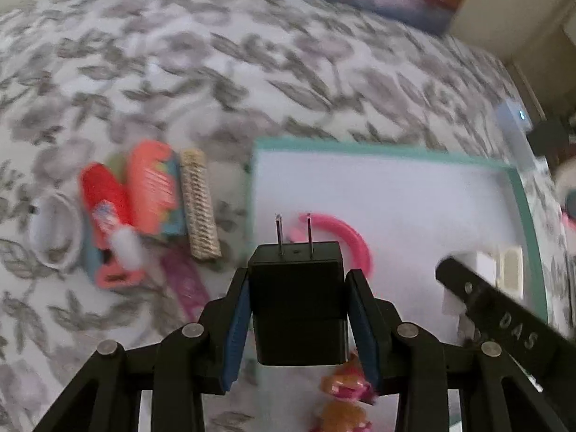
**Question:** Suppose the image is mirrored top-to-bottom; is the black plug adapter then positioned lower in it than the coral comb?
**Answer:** no

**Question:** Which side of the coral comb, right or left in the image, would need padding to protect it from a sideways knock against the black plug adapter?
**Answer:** right

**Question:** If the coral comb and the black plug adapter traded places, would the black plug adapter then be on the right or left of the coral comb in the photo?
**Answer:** left

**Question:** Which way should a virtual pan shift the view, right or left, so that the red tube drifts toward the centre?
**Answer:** left

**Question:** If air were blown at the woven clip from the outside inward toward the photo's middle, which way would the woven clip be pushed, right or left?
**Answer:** right

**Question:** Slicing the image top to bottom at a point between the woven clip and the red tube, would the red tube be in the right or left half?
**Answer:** left

